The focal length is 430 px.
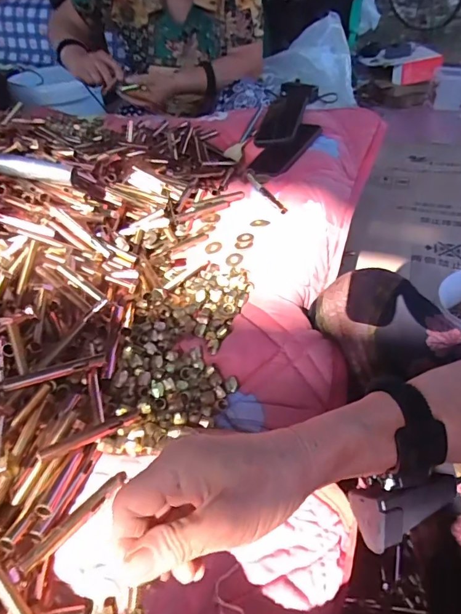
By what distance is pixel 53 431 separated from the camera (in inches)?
14.90

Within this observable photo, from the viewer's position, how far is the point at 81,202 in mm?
571

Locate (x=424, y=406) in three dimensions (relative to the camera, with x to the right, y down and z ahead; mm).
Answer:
(129, 66, 278)

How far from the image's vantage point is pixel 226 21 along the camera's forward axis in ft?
3.729

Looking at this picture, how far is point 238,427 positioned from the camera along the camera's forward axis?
39.6cm

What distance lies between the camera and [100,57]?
104.7 cm

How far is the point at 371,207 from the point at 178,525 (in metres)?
1.451

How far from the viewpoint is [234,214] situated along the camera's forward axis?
0.664 m

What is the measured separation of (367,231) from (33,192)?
1095 millimetres

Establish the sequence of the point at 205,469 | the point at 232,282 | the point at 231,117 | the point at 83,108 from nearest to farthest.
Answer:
1. the point at 205,469
2. the point at 232,282
3. the point at 231,117
4. the point at 83,108

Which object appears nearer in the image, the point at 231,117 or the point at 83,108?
the point at 231,117

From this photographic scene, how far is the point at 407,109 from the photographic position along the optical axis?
239.4cm

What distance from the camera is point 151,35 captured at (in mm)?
1241

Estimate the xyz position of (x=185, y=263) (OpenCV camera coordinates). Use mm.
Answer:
(-59, -60, 600)

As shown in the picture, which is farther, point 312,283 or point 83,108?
point 83,108

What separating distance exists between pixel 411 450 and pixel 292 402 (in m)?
0.144

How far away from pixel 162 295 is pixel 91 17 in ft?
3.574

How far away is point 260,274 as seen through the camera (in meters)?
0.536

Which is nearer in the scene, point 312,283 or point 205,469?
point 205,469

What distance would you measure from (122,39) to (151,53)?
8.6 cm

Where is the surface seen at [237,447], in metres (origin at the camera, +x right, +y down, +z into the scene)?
(0.005, 0.081, 0.254)

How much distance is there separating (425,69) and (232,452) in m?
2.841

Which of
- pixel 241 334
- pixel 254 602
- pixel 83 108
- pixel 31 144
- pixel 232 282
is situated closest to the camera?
pixel 254 602
